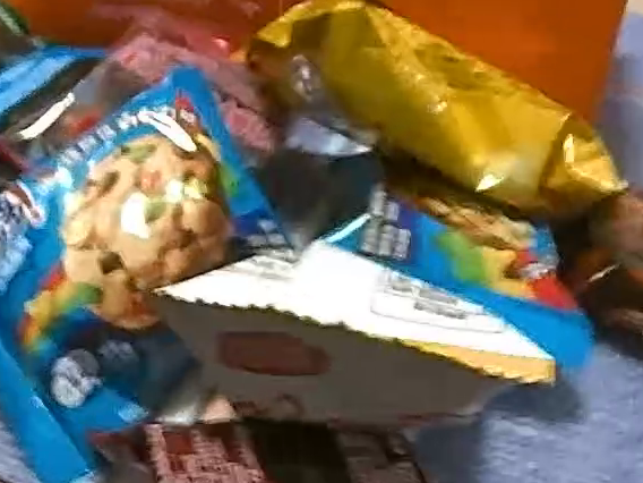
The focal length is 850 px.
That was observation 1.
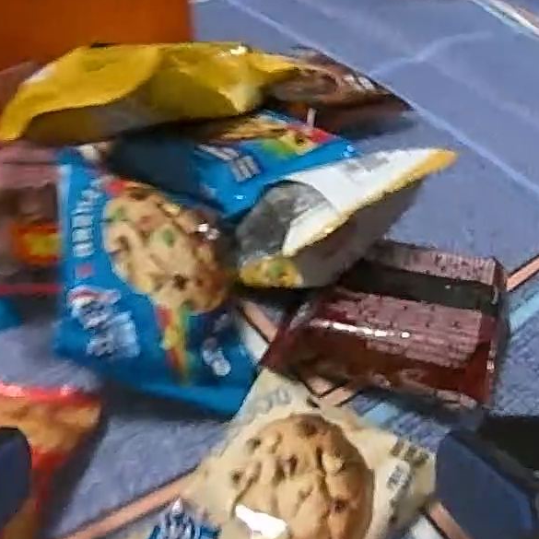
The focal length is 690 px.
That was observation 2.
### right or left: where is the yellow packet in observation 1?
right

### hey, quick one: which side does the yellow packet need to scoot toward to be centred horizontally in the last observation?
right

